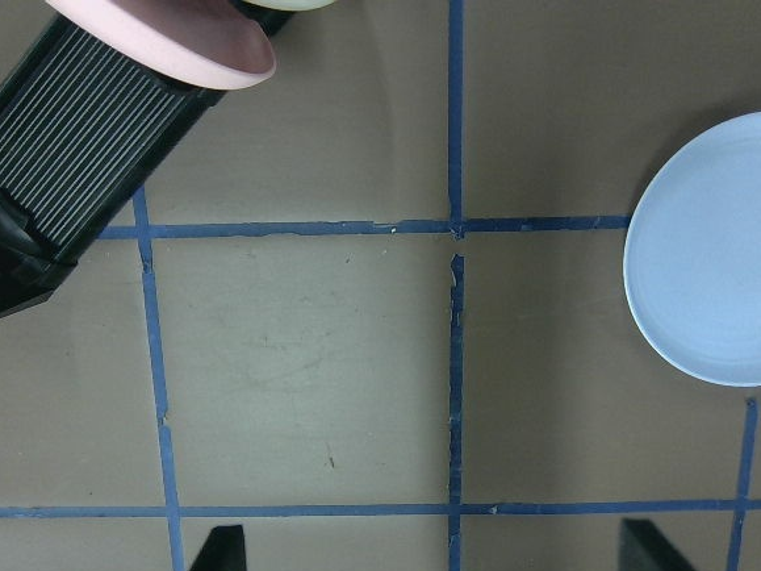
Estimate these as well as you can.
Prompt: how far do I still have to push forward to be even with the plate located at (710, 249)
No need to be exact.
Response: 31 cm

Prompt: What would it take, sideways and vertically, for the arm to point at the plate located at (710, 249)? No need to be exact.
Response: right by 24 cm, then up by 7 cm

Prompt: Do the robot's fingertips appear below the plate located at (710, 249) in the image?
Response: yes

